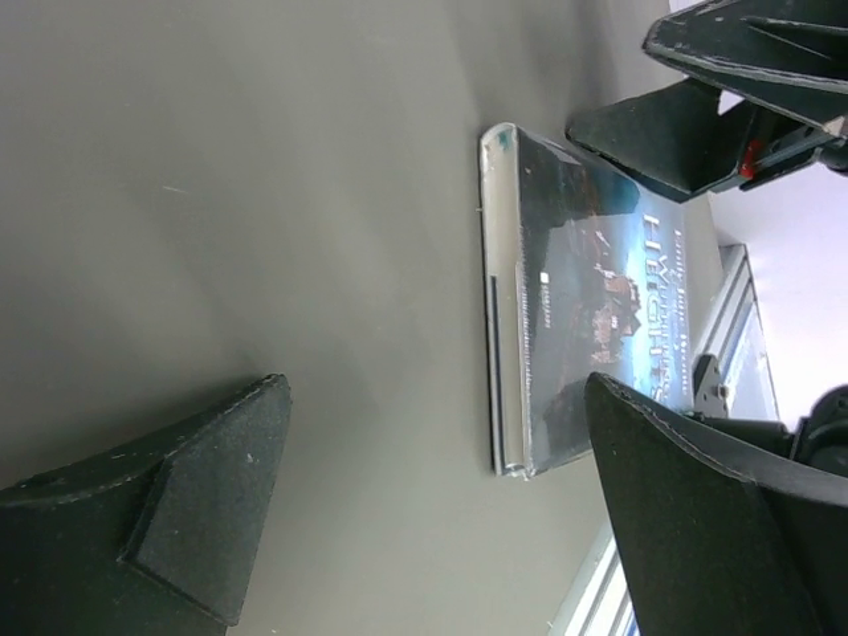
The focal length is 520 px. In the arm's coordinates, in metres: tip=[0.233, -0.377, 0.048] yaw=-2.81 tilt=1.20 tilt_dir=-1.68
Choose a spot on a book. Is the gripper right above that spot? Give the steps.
Book: pixel (584, 248)
Where the gripper would land: (354, 385)
Offset right in the picture ≈ 0.127 m
Offset up in the picture ≈ 0.068 m
Picture right, in the arm's axes = (cos(yaw), sin(yaw)) = (cos(-2.81), sin(-2.81)) = (-0.946, -0.326)
Picture up, in the arm's axes = (-sin(yaw), cos(yaw)) = (0.326, -0.946)
Move = offset right · picture right + offset up · picture up = 0.127 · (-0.946, -0.326) + 0.068 · (0.326, -0.946) = (-0.098, -0.106) m
Goal = tip + move = (0.233, -0.377) + (-0.098, -0.106) = (0.135, -0.483) m
Length of the move = √((-0.098)² + (-0.106)²) = 0.144 m
Lined up (within 0.02 m)? 0.144 ≥ 0.02, so no
